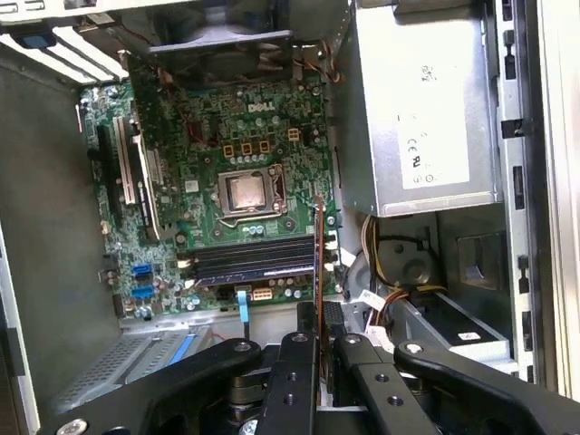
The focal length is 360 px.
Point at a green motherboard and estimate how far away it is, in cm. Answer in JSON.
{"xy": [234, 159], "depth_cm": 36.0}
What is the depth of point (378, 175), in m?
0.227
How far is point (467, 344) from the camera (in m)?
0.238
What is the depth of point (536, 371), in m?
0.229
